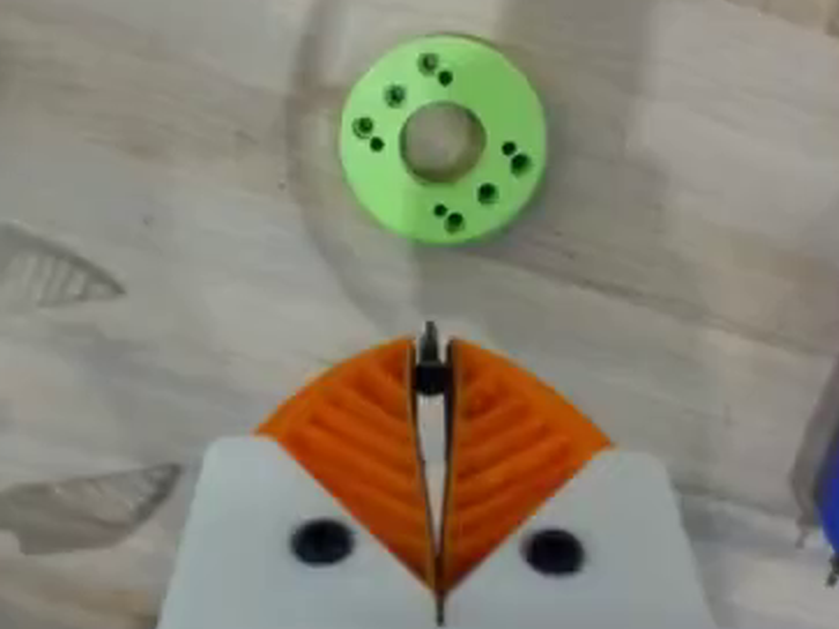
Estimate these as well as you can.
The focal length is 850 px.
For this image, determine the depth of the lime-green round disc. Answer: 0.351 m.
Edge to edge, how wide is the lime-green round disc? Answer: 0.088 m.
